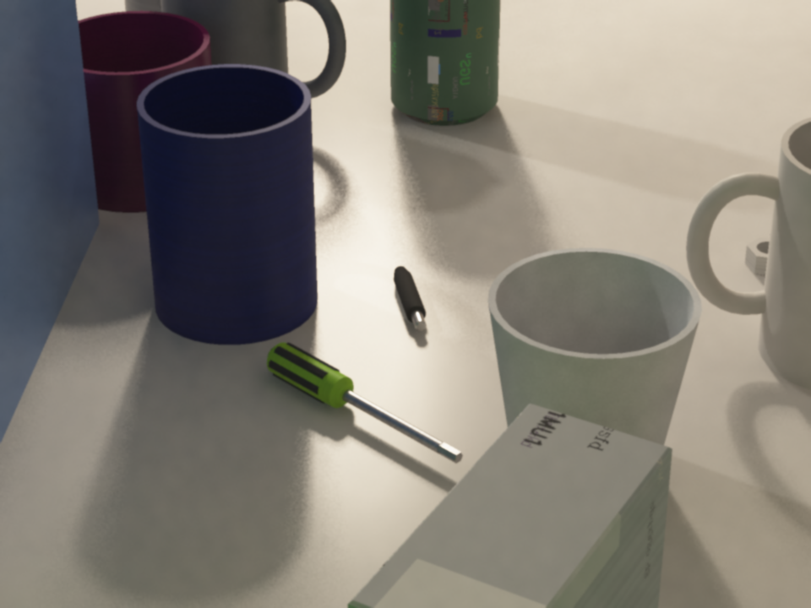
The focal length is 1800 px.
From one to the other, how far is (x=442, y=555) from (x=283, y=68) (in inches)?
24.69

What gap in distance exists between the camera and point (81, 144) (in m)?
0.88

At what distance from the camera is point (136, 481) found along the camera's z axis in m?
0.73

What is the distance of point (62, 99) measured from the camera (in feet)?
2.75

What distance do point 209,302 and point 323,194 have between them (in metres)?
0.15

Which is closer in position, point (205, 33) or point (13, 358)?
point (13, 358)

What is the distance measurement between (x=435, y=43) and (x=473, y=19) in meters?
0.03

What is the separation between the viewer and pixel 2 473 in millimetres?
740

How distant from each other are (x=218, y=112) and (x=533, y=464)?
444 mm

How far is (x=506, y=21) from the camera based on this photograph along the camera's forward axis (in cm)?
114.6

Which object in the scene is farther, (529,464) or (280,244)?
(280,244)

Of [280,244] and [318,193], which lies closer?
[280,244]

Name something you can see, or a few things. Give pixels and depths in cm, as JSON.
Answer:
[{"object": "screwdriver", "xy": [341, 392], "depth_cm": 77.0}, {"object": "cup", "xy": [594, 321], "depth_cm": 74.2}]

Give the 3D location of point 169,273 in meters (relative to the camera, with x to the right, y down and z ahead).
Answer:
(-0.107, -0.014, 0.814)

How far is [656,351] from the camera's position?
0.67m

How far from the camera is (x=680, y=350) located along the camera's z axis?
67.9 cm

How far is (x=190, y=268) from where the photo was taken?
80.5 centimetres

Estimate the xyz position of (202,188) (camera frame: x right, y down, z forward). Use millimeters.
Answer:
(-88, -50, 781)
